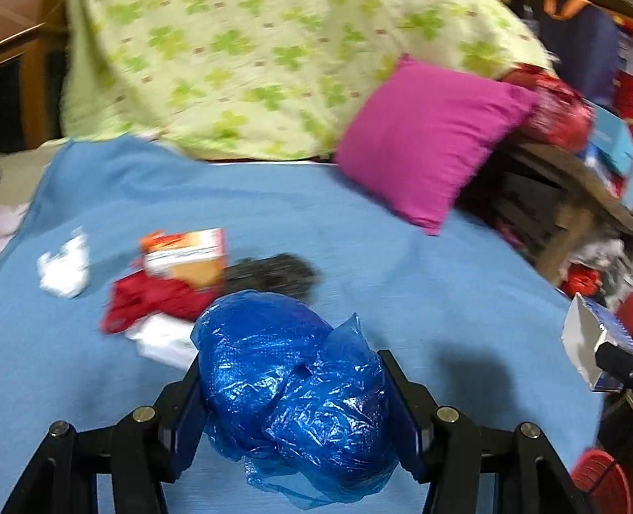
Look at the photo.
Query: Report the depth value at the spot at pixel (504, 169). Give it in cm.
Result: 83.0 centimetres.
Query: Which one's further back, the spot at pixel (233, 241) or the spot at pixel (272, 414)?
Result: The spot at pixel (233, 241).
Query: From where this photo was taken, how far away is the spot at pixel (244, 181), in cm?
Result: 57.7 centimetres.
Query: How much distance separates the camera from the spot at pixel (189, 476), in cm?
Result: 15.5 centimetres.
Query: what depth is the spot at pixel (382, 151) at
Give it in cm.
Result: 56.5 centimetres.
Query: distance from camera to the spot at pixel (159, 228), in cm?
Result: 39.7 centimetres.
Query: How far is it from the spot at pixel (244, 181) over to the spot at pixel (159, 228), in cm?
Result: 22.6 centimetres.
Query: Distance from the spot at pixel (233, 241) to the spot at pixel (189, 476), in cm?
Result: 29.5 centimetres.
